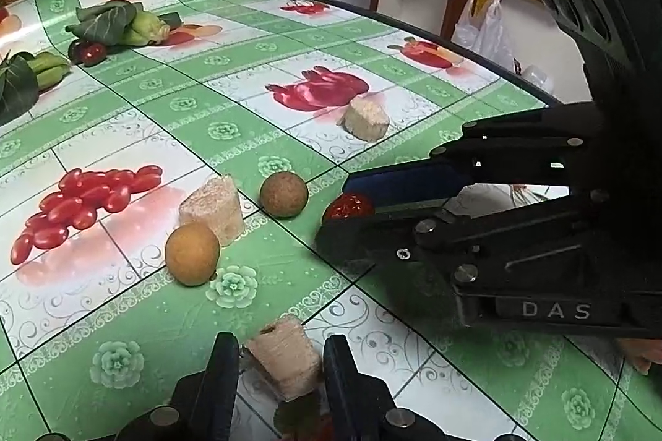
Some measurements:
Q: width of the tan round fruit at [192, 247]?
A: Approximately 0.8 in.
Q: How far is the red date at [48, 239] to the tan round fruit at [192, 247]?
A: Approximately 3.2 in.
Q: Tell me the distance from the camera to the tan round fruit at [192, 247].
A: Approximately 5.5 in.
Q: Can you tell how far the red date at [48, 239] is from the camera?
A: Approximately 6.2 in.
